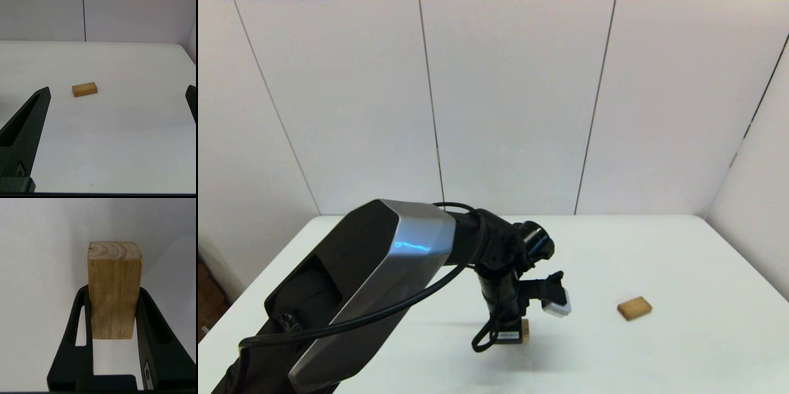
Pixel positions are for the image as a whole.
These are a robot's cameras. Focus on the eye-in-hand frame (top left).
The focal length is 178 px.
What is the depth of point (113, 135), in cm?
36.1
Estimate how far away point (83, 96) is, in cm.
45.1
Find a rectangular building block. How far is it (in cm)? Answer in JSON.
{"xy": [84, 89], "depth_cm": 44.6}
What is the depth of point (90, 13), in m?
0.61
